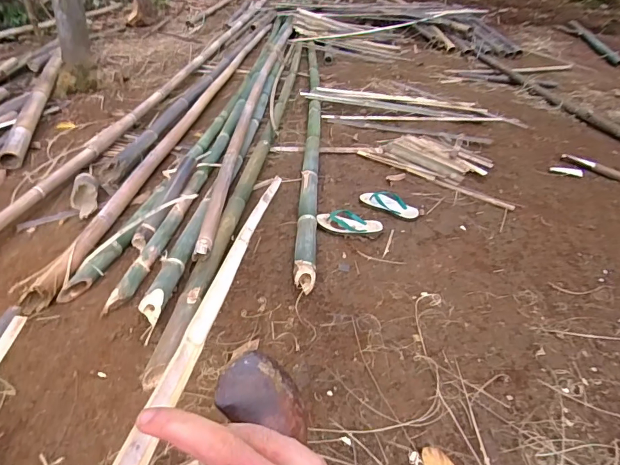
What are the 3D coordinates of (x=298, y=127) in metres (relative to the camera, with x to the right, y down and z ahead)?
(-0.065, -0.570, 2.290)

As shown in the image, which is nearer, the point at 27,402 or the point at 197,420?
the point at 197,420

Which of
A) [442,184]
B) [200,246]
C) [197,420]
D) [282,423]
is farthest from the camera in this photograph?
[442,184]

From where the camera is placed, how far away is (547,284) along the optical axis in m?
1.412

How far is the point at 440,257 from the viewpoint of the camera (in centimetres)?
148.8

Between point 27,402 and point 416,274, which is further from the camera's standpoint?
point 416,274

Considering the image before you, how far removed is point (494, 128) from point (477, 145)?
265 millimetres

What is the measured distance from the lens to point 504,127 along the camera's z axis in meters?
2.439

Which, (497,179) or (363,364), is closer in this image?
(363,364)

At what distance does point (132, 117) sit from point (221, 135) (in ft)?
1.641

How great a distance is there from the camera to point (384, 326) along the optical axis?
47.37 inches

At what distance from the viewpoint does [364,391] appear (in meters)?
1.039

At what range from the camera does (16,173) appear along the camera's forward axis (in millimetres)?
1773

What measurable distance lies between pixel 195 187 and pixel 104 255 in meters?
0.486

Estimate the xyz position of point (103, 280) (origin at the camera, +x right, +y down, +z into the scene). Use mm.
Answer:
(-630, 147, 1274)

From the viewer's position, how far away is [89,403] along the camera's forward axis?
39.18 inches

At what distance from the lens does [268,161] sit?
1.954 metres

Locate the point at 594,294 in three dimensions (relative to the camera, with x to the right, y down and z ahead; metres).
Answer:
(0.921, 0.202, 1.379)

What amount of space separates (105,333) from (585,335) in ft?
4.518

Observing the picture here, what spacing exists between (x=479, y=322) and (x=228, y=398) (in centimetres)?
118.1

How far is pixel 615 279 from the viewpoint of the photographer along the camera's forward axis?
1436 mm

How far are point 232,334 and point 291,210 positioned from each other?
63.5cm

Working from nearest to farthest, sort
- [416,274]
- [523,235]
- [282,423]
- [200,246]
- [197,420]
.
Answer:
[197,420] < [282,423] < [200,246] < [416,274] < [523,235]
